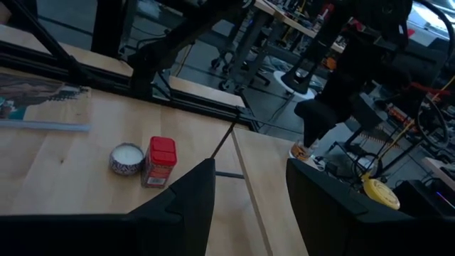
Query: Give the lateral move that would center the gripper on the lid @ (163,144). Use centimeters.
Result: Left by 13.5 centimetres.
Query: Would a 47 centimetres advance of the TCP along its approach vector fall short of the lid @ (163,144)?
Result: No.
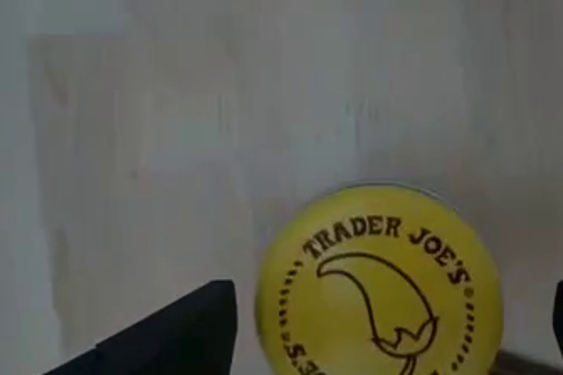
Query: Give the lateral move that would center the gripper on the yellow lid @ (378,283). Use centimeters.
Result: Left by 0.4 centimetres.
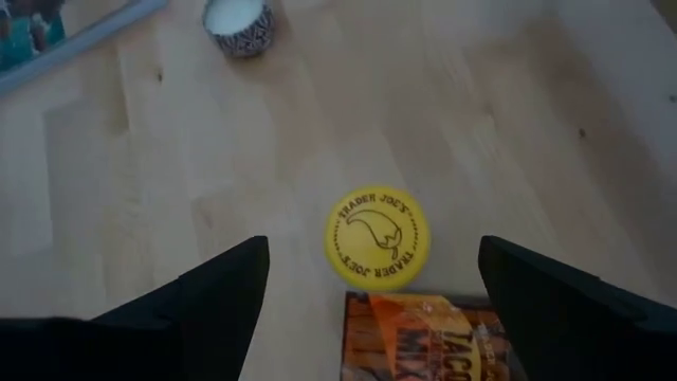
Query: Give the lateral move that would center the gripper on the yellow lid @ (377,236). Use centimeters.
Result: Right by 0.5 centimetres.
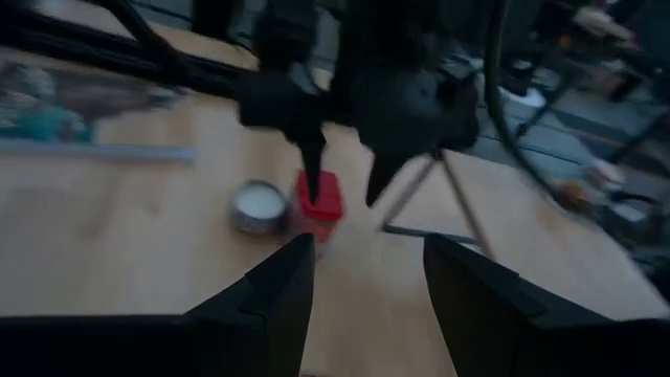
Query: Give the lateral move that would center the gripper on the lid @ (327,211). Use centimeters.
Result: Left by 2.2 centimetres.
